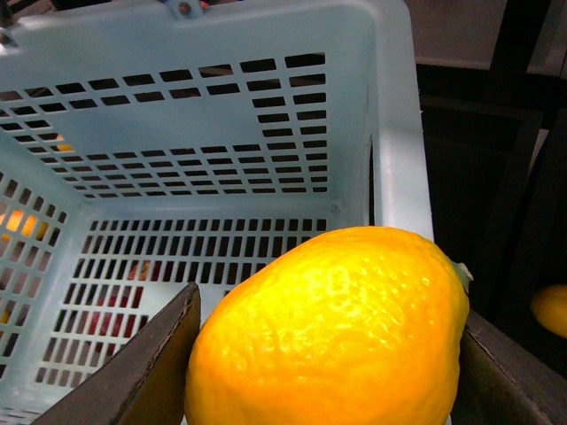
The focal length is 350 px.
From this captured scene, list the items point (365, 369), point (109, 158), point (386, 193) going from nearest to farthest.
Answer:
point (365, 369) < point (386, 193) < point (109, 158)

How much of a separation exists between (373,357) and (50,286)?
15.93 inches

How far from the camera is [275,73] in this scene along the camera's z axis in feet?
0.785

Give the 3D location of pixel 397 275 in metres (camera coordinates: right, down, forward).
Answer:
(0.023, 0.012, 0.072)

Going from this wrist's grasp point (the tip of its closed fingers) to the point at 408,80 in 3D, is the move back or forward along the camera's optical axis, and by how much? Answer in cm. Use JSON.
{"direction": "forward", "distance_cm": 7.3}

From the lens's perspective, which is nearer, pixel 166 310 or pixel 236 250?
pixel 166 310

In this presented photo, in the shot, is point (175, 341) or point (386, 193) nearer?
point (175, 341)

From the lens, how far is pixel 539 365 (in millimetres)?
70

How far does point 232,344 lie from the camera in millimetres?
71

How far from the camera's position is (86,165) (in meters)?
0.349

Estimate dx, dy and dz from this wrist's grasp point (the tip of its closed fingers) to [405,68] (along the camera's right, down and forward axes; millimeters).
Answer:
(53, -97, 77)

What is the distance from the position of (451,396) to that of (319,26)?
0.205m

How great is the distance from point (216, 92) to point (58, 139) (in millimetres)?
169

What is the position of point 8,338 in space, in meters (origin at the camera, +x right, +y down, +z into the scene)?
(-0.263, 0.116, 0.334)

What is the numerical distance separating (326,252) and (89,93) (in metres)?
0.267

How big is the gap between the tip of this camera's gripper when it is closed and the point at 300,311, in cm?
3.1

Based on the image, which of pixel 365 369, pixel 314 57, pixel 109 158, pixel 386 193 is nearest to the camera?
pixel 365 369

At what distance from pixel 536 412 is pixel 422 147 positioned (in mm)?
111

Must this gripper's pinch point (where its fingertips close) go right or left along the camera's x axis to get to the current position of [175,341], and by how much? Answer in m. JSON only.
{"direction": "left", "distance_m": 0.032}

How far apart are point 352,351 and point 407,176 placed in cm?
9.5

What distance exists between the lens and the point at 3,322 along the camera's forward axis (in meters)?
0.332

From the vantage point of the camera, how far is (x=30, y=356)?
34.9cm

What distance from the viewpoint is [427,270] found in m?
0.074

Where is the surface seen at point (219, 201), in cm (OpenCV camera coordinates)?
(-6.9, -1.6, 37.9)

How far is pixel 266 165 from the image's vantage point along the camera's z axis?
318 millimetres

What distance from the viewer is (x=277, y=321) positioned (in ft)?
0.229
